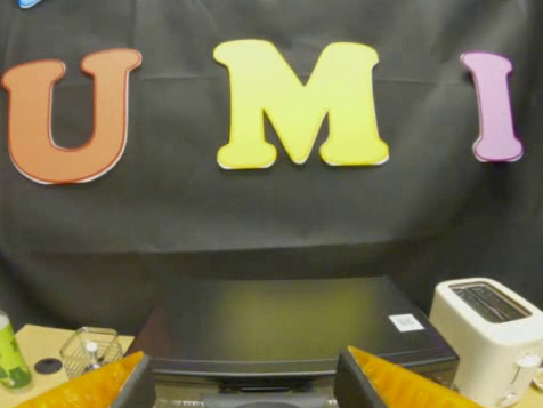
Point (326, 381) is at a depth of 29 centimetres.
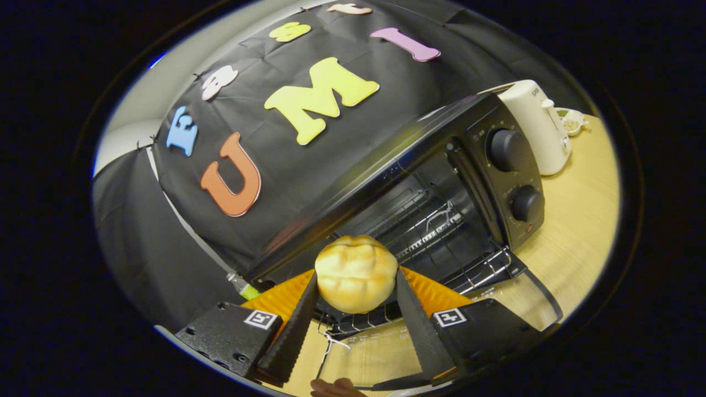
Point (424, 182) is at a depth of 30 centimetres.
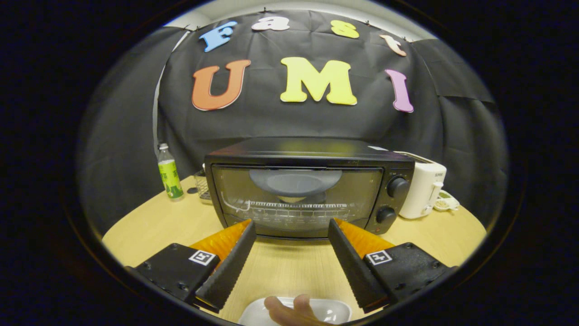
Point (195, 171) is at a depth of 62 centimetres.
